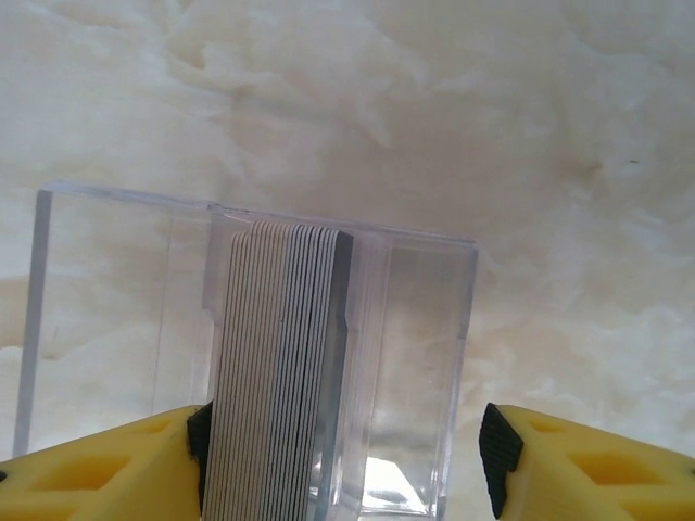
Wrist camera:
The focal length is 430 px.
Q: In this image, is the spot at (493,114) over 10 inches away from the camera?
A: nope
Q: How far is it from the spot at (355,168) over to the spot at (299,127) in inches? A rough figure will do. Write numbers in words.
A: one inch
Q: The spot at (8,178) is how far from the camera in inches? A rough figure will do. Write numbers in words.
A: six inches
